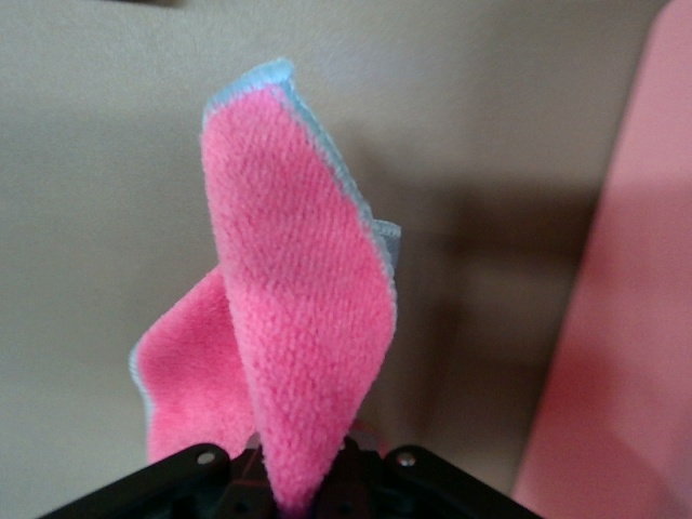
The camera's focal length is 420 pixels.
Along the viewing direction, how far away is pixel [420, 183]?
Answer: 17.1 cm
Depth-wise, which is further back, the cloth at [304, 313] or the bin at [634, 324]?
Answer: the bin
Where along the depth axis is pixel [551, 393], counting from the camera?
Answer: 19.3 cm
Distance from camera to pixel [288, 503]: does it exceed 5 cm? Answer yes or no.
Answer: yes
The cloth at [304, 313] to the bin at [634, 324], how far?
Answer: 14.5 cm
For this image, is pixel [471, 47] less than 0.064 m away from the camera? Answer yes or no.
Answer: no
